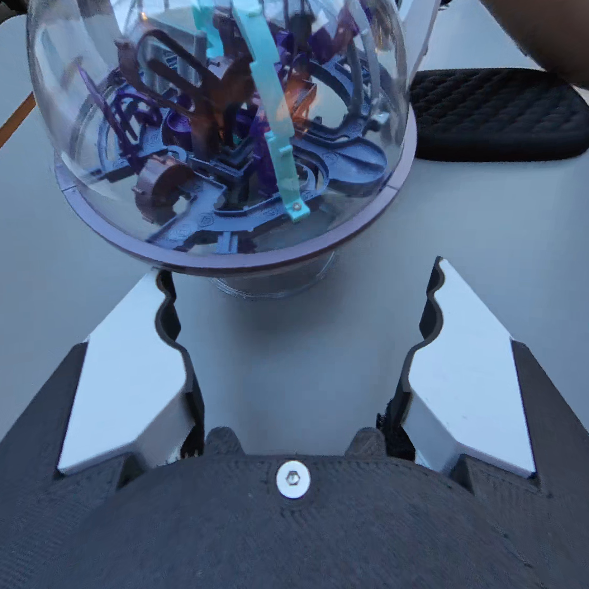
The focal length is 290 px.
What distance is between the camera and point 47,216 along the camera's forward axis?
0.817ft

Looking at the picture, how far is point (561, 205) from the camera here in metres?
0.22

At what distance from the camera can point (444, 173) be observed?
0.799ft

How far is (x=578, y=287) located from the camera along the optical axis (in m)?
0.19

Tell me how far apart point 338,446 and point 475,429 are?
0.11m

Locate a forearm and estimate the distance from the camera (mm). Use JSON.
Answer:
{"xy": [572, 9], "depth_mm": 224}

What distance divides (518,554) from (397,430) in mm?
118

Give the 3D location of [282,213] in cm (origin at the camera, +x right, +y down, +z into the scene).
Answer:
(-0.4, -2.9, 9.9)

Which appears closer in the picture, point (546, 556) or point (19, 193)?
point (546, 556)

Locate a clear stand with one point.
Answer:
(274, 286)

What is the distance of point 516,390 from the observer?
69 mm

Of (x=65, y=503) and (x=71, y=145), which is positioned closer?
(x=65, y=503)

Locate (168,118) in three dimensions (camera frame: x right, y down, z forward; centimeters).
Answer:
(-3.9, -5.5, 8.7)

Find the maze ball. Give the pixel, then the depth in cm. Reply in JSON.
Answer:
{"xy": [218, 102], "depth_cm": 8.5}

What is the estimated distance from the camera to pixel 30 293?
213mm

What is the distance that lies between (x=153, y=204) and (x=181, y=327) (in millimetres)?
111

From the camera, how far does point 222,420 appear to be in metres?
0.17

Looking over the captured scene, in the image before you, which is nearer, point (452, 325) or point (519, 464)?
point (519, 464)

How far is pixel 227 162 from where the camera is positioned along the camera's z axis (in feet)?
0.30

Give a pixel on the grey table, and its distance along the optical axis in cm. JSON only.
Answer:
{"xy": [479, 232], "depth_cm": 21.3}

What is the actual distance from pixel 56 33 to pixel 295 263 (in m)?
0.10
